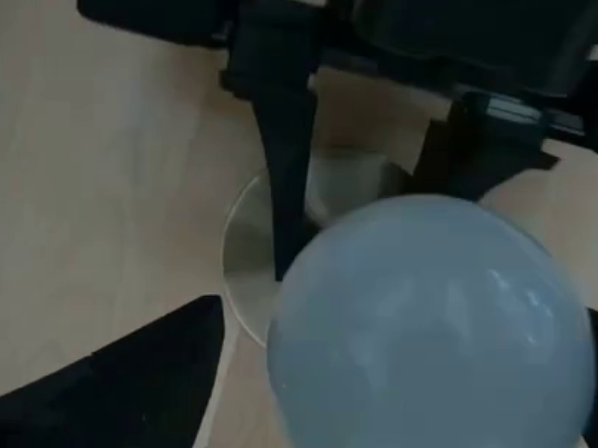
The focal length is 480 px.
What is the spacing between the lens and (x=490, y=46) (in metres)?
0.096

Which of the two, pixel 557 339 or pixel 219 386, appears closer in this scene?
pixel 557 339

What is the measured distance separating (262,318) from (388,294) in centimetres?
14.5

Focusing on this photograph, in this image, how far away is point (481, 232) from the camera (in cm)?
8.5

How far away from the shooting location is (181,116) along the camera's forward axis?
0.692 feet

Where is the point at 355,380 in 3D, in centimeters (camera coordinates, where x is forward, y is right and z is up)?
(8.2, 1.0, -2.7)

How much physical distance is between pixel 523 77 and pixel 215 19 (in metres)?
0.083

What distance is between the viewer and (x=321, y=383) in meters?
0.085

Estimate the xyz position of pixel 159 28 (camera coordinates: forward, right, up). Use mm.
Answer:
(135, -38, 53)

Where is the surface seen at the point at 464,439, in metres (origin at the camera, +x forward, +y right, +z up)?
(0.078, 0.028, -0.036)

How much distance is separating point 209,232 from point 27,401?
15.4 cm

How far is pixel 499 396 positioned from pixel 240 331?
6.16 inches

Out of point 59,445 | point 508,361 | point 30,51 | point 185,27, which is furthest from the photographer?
point 30,51

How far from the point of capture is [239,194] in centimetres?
21.5

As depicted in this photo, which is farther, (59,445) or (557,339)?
(557,339)

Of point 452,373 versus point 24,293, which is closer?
point 452,373

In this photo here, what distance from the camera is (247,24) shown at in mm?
139

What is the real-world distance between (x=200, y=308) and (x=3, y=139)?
0.515 ft

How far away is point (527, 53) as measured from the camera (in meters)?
0.096

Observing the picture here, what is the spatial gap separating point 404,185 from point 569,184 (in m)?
0.085

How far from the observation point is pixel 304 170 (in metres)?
0.161

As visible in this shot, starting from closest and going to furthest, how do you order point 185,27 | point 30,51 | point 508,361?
point 508,361
point 185,27
point 30,51

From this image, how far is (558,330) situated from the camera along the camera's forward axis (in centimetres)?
8.0
